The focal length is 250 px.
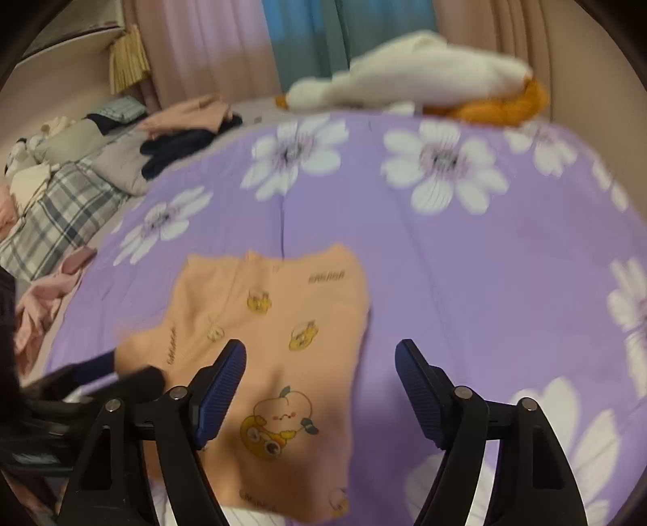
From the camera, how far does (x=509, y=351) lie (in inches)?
6.50

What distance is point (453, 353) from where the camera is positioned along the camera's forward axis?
178 mm

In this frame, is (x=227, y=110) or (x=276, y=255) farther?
(x=227, y=110)

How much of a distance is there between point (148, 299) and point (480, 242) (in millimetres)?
444

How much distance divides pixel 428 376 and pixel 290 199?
35.1cm

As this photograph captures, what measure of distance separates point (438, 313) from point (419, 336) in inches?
1.23

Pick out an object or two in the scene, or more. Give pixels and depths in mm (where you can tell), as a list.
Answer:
- pink cloth [39,307]
- white plush toy [409,77]: 388 mm
- purple bedspread [464,283]: 223 mm
- grey plaid pillow [60,214]
- dark navy garment [177,151]: 561 mm

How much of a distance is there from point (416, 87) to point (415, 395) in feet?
1.955

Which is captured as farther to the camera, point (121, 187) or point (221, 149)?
point (121, 187)

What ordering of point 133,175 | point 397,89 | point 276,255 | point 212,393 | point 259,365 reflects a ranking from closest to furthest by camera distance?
point 212,393, point 259,365, point 276,255, point 397,89, point 133,175

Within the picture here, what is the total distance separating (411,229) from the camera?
0.949 feet

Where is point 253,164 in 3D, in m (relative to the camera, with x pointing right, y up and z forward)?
(-0.151, 0.248, 0.493)

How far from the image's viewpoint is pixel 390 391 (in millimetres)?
169

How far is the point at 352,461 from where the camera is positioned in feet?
0.451

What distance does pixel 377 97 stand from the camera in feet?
1.637

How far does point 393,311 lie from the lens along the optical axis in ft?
0.715

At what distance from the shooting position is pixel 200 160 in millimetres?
561

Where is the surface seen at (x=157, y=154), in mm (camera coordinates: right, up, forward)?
(-491, 368, 558)
